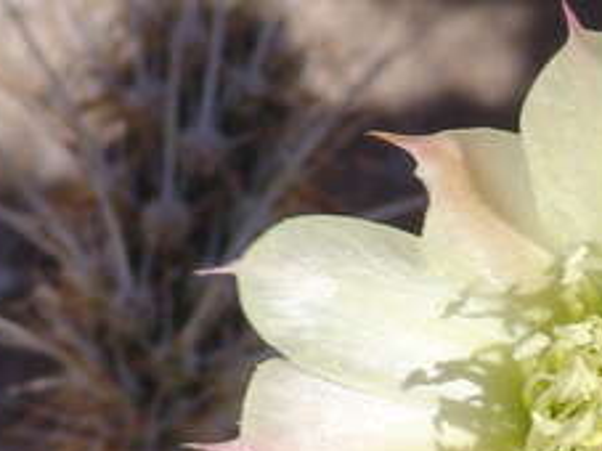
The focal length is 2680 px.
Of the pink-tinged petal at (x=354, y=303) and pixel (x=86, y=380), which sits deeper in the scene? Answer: pixel (x=86, y=380)
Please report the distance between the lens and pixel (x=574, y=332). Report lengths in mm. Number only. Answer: 234
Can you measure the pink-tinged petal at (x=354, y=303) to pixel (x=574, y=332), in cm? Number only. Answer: 2.0
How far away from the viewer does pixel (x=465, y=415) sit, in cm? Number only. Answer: 23.7
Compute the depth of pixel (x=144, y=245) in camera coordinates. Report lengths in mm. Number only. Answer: 293
